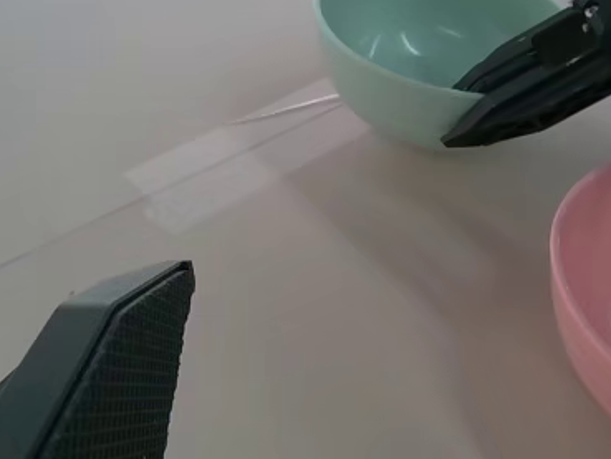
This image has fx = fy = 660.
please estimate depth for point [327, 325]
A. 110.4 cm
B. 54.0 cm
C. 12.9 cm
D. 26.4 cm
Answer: D
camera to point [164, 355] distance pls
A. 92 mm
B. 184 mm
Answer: A
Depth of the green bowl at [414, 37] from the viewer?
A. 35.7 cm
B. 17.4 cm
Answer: A
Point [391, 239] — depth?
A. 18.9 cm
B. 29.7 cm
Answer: B
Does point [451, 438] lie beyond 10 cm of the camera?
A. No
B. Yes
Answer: B
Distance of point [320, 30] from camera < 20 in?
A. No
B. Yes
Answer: B
